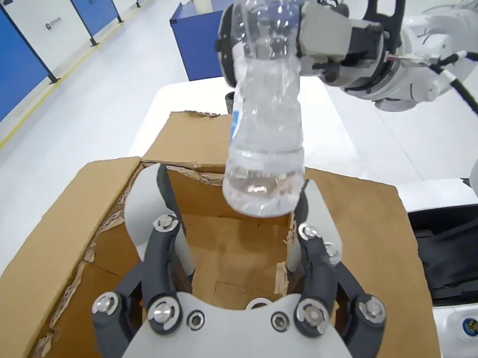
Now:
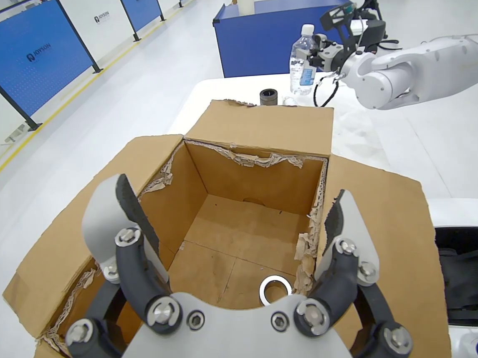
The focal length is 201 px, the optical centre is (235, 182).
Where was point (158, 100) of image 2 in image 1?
[123, 107]
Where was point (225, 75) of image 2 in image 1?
[189, 78]
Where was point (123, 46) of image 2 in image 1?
[80, 52]
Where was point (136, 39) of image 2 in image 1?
[94, 44]
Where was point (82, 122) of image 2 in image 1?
[42, 139]
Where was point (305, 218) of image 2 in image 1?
[285, 229]
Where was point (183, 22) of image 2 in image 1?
[142, 22]
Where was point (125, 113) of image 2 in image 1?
[88, 124]
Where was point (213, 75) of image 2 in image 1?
[176, 79]
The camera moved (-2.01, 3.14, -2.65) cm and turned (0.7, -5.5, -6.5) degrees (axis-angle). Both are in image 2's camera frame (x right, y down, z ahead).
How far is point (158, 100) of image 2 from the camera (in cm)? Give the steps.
Same point in image 1: (123, 107)
Lens distortion: small
Without the rotation = (123, 107) rotated by (-0.7, 5.5, 6.5) degrees = (156, 103)
Disparity in y = 103 − 100 = 3 px, too small to triangulate
Depth ≈ 213.2 cm
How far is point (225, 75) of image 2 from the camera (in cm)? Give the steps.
Same point in image 1: (189, 78)
Lens distortion: small
Without the rotation = (189, 78) rotated by (-0.7, 5.5, 6.5) degrees = (221, 79)
Disparity in x = 221 − 225 = -4 px, too small to triangulate
Depth ≈ 111.0 cm
